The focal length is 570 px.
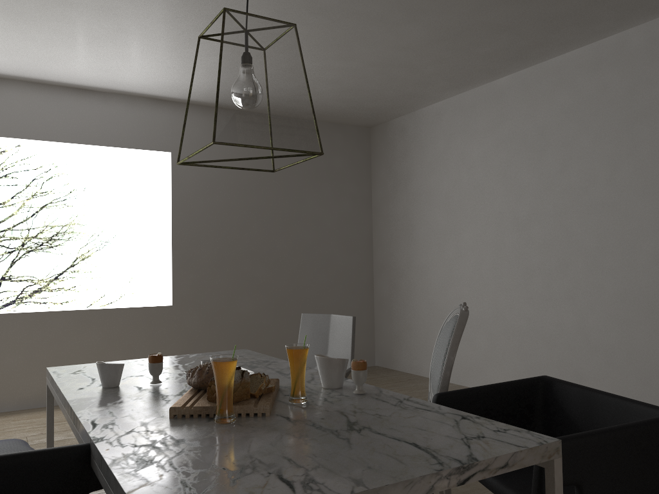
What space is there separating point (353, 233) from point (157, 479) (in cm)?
461

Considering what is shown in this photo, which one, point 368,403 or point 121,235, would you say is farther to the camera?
point 121,235

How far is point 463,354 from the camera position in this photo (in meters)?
4.61

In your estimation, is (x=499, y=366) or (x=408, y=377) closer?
(x=499, y=366)

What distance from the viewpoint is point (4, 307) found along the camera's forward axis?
4.40 metres

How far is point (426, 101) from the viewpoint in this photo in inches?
191

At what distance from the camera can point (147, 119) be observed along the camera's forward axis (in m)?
4.61

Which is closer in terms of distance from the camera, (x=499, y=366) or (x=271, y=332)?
(x=499, y=366)

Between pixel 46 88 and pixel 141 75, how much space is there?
77cm

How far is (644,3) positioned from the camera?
310 cm

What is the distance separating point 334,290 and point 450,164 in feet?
5.31

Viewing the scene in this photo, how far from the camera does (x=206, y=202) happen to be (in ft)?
15.9

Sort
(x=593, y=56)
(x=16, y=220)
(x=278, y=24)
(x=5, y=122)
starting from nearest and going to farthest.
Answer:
(x=278, y=24) → (x=593, y=56) → (x=5, y=122) → (x=16, y=220)

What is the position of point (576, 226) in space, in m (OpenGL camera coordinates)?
(1.62, 0.14, -3.73)

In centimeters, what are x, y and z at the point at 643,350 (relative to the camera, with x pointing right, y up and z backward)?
(184, -61, -335)

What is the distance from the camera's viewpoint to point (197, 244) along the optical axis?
15.7ft

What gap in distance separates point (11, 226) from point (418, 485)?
4.35m

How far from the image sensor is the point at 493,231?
4.34 m

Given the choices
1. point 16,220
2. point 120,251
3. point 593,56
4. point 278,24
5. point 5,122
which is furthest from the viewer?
point 120,251

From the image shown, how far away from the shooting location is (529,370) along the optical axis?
159 inches

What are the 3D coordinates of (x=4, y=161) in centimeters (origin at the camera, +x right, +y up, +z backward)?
(-253, 67, -444)

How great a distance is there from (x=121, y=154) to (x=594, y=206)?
12.2 ft

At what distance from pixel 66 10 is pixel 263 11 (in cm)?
105
